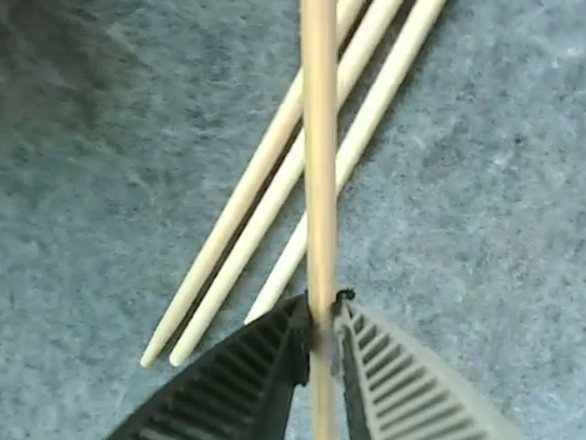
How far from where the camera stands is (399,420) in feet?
0.29

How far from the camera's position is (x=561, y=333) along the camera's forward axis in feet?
0.54

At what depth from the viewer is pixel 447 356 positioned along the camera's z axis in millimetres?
173

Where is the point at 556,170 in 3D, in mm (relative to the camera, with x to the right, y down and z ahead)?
(70, -13, 146)

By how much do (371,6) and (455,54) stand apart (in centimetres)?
2.4

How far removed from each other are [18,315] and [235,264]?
8.2 cm

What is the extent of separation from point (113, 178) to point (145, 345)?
0.194 feet

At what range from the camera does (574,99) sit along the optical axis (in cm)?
13.9

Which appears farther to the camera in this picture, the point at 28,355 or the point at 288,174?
the point at 28,355

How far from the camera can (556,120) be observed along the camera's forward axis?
0.14m

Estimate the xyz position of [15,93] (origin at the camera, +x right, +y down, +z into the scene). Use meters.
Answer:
(-0.078, -0.036, 0.166)

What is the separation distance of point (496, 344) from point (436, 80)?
8.2 centimetres

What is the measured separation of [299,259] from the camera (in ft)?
0.55

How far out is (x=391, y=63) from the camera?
0.14 metres

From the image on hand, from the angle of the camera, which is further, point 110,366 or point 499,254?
point 110,366

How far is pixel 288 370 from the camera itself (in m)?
0.12

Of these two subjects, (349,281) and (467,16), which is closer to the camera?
(467,16)

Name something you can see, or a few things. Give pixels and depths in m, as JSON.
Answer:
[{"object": "single chopstick", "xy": [319, 111], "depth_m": 0.104}]
